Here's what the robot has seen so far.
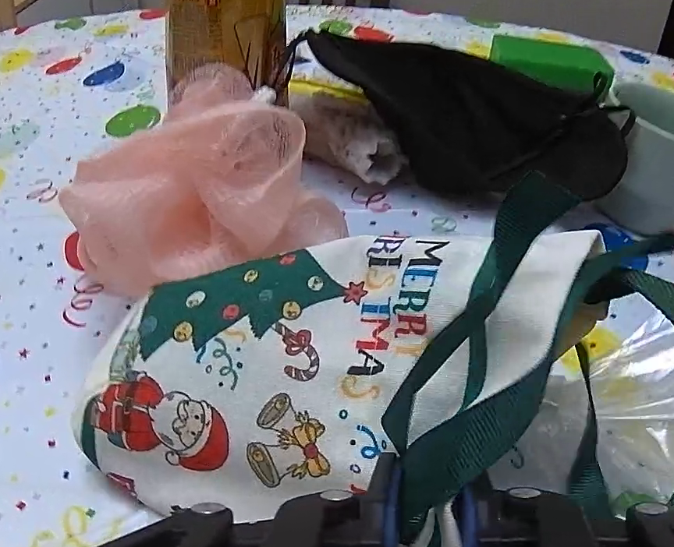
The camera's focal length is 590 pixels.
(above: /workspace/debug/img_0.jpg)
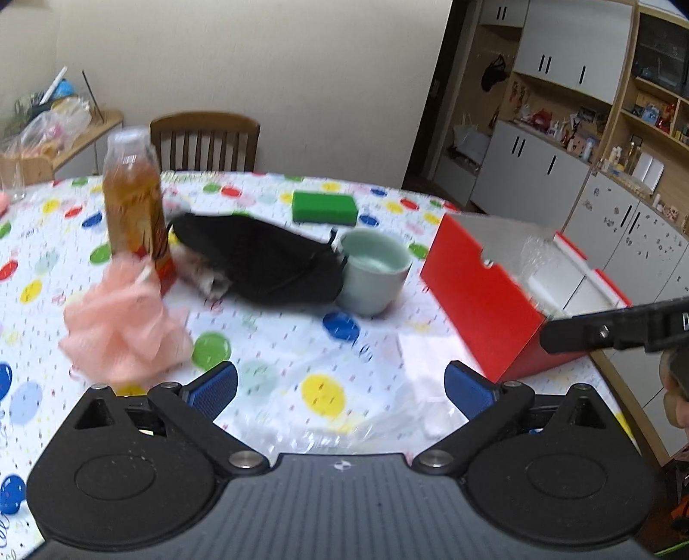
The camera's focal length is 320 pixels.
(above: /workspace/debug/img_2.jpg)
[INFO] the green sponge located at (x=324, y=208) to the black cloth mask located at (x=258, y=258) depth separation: 152mm.
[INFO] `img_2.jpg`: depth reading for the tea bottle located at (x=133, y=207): 242mm.
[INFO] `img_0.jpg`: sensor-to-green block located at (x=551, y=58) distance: 454mm.
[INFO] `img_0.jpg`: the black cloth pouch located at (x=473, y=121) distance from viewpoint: 323mm.
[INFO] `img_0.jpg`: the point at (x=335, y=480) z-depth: 138mm.
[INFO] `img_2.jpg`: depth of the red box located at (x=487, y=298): 322mm.
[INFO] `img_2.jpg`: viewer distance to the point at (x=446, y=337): 360mm.
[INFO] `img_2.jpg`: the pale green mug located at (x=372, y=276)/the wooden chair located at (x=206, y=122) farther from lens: The wooden chair.
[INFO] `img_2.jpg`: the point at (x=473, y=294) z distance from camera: 343mm.
